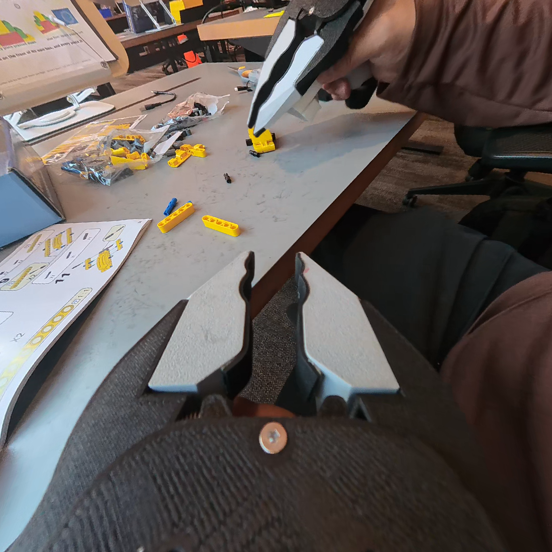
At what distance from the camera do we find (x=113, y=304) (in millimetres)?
168

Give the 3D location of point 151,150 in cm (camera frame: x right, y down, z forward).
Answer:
(-16.9, -17.0, 31.3)

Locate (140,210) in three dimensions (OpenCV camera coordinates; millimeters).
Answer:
(-144, -69, 245)

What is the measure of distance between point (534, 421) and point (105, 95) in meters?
2.415

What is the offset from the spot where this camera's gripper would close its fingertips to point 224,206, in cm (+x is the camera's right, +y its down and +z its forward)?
(-5.1, -5.4, 7.7)

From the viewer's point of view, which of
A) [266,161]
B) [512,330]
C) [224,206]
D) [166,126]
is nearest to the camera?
[512,330]

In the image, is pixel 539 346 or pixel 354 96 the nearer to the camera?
pixel 539 346

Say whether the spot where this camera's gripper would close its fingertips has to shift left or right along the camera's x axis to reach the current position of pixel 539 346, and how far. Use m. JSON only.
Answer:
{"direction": "right", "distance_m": 0.144}

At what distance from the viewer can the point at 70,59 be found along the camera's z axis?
1.413ft

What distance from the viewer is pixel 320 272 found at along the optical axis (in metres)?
0.111

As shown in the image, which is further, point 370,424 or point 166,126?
point 166,126

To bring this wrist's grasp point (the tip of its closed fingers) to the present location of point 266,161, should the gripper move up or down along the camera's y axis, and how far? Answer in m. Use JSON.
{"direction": "up", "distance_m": 0.122}

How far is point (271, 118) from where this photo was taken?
0.823ft

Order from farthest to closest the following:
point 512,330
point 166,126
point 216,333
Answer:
point 166,126, point 512,330, point 216,333

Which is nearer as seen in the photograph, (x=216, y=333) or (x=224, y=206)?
(x=216, y=333)

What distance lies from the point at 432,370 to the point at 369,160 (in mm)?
242

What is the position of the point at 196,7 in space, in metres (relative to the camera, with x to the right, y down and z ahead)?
(-0.569, -1.924, 1.658)

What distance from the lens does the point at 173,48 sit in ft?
5.376

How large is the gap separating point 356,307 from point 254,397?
2.485 ft

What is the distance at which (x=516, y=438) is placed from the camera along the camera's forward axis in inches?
4.41

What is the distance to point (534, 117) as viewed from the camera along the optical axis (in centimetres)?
23.0

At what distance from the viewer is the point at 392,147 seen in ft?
0.925

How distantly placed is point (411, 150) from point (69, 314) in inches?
75.07

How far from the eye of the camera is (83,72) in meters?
0.434

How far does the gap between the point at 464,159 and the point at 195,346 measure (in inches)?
73.48

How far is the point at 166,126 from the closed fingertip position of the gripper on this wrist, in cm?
29.2

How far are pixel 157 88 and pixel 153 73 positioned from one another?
4.678 m
